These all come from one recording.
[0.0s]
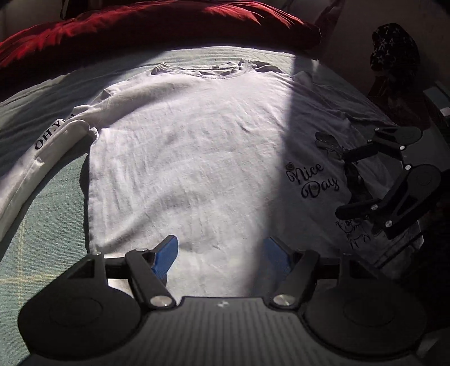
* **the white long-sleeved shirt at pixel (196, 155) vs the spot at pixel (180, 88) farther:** The spot at pixel (180, 88)
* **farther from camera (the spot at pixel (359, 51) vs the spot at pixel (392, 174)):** The spot at pixel (359, 51)
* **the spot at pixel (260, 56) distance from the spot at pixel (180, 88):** 34.3 centimetres
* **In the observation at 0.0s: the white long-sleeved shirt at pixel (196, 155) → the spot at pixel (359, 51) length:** 181.2 centimetres
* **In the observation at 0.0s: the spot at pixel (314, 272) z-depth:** 7.8 centimetres
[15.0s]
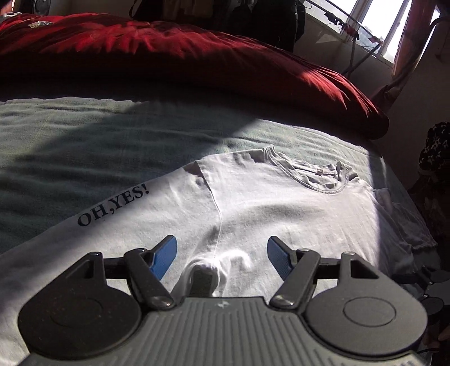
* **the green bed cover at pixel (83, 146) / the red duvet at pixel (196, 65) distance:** 31.8 centimetres
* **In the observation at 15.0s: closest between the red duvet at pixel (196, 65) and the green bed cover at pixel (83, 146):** The green bed cover
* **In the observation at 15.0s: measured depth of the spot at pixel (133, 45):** 37.2 centimetres
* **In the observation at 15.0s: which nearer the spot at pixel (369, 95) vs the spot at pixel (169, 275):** The spot at pixel (169, 275)
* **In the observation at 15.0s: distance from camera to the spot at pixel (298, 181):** 33.2 centimetres
